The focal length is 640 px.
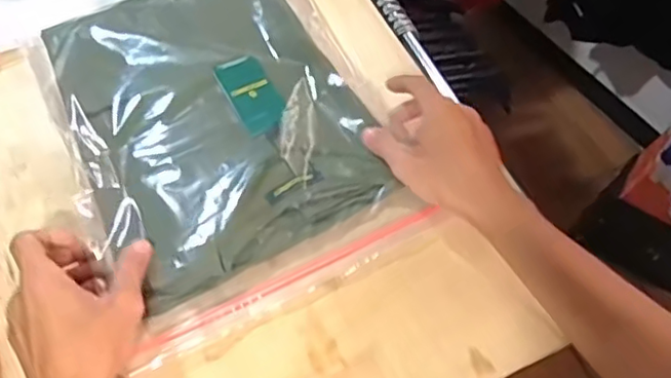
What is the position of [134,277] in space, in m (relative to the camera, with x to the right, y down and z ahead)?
(-0.151, 0.066, 0.495)

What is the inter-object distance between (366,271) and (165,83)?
10.35 inches

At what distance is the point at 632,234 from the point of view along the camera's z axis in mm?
1518

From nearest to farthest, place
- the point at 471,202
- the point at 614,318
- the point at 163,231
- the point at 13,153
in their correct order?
the point at 614,318, the point at 471,202, the point at 163,231, the point at 13,153

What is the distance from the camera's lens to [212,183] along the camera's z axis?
1.832 feet

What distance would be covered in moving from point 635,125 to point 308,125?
58.71 inches

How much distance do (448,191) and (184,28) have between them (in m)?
0.335

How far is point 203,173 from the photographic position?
0.565 metres

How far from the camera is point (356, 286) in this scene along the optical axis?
51.9 centimetres

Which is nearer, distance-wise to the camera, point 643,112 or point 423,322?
point 423,322

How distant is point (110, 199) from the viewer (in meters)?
0.557

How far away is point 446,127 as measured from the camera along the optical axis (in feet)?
1.680

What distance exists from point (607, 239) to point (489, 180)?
1.219m

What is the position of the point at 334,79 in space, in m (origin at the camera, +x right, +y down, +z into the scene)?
(-0.001, -0.103, 0.604)

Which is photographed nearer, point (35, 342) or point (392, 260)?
point (35, 342)

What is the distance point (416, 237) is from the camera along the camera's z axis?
0.530 metres

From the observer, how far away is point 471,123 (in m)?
0.508

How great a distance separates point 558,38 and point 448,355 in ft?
5.096

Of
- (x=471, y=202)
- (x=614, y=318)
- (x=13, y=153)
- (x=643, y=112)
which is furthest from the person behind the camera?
(x=643, y=112)

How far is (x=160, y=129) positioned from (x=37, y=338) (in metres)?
0.216

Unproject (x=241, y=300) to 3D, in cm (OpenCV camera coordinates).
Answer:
(-7.3, 8.7, 51.3)

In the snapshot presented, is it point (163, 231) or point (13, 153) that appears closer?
point (163, 231)

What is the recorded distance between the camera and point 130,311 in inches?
18.60
